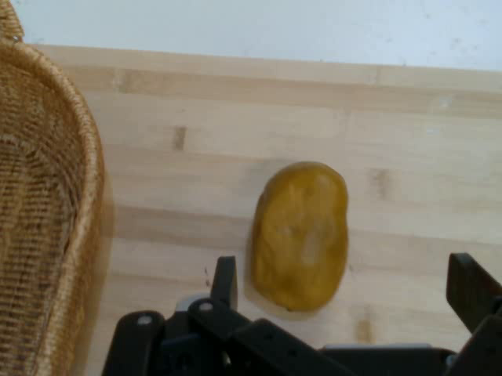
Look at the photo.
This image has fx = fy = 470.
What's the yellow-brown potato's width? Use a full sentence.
To grasp the yellow-brown potato, the gripper must open about 6 centimeters.
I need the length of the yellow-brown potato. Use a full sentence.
Taking its longest dimension, the yellow-brown potato measures about 9 centimeters.
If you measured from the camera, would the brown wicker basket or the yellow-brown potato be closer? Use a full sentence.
Depth-wise, of the brown wicker basket and the yellow-brown potato, the nearer is the yellow-brown potato.
